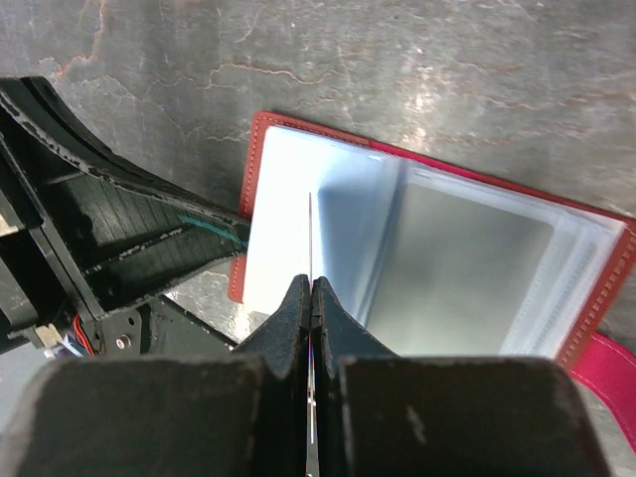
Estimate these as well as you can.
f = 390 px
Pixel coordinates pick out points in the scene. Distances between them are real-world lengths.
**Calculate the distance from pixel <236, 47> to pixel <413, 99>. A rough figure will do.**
about 9 centimetres

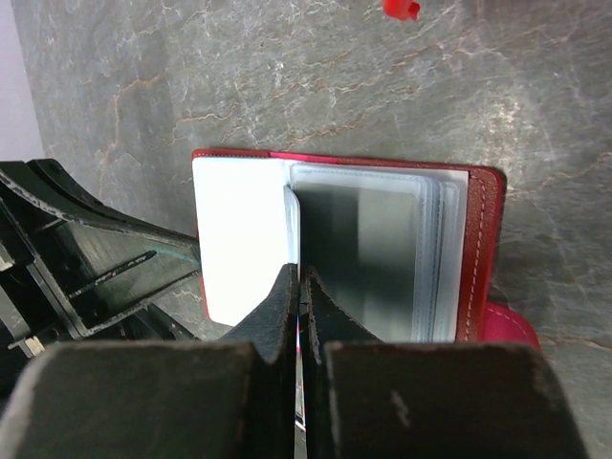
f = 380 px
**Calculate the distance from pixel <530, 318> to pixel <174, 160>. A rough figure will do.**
about 21 centimetres

